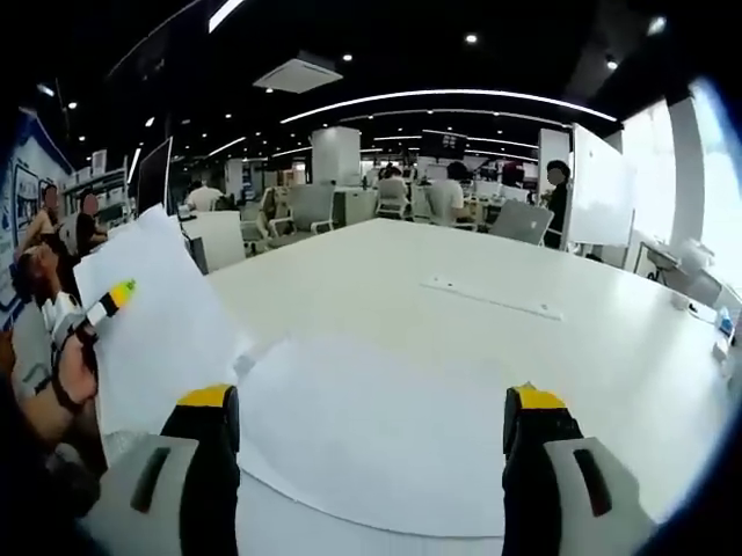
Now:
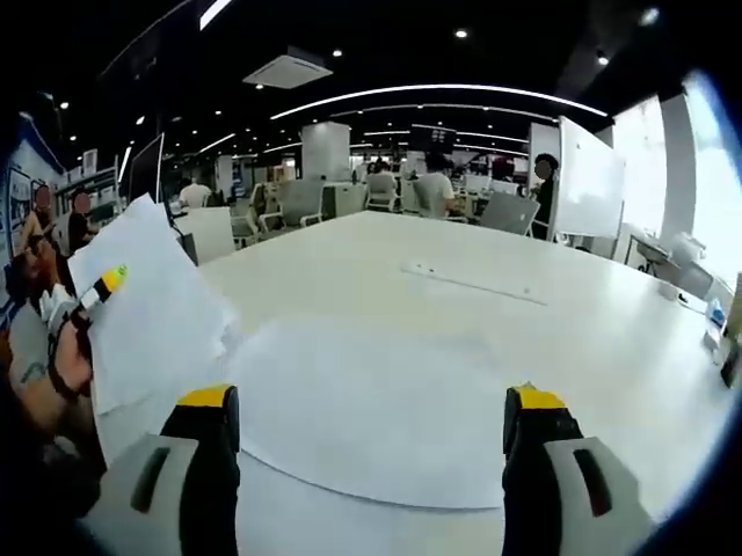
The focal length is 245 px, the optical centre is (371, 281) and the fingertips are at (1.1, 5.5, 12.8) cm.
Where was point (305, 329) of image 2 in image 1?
[319, 348]
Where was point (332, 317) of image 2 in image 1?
[347, 336]
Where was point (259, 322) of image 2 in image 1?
[269, 337]
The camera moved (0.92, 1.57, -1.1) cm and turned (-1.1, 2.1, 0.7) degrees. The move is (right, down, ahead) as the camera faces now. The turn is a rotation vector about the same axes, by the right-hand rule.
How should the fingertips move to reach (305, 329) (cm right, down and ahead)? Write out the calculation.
Same point in image 1: (319, 348)
Lens distortion: small
Without the rotation = (319, 348) rotated by (1.1, -2.1, -0.7) degrees = (311, 344)
Disparity in y = 344 − 329 = 15 px
Pixels from centre = 344 − 281 = 63 px
Depth = (focal length × move down − pixels from centre × move ahead) ÷ disparity = (245 × 1.57 − 63 × (-1.1)) ÷ 15 = (384.65 − (-69.3)) ÷ 15 = 453.95 ÷ 15 = 30.3 cm
Right of the camera ≈ -8.5 cm
Down from the camera ≈ 6.2 cm
From the fingertips = (right, down, depth) − fingertips = (-8.5, 6.2, 30.3) − (1.1, 5.5, 12.8) = (-9.6, 0.7, 17.5) cm
Would closing now pinch that exact spot? no
